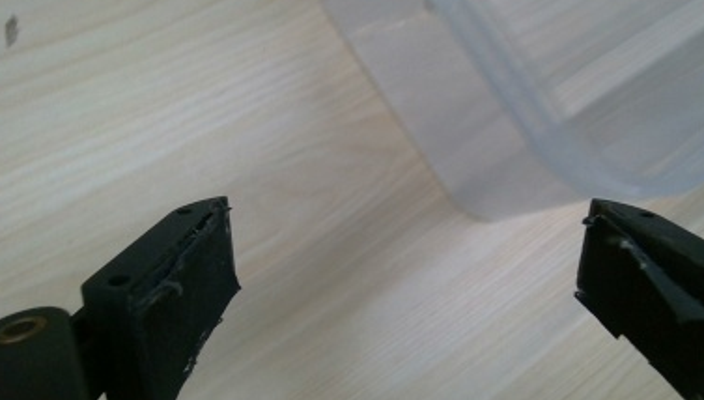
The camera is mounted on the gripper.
measured depth of the point at (449,215) (mm) = 209
the point at (346,352) camera depth (mm) = 191
less depth (the point at (299,367) vs the point at (342,0)) = point at (299,367)
the point at (387,157) depth value (mm) = 211
distance from the point at (449,215) to the point at (387,157) (mm) = 44
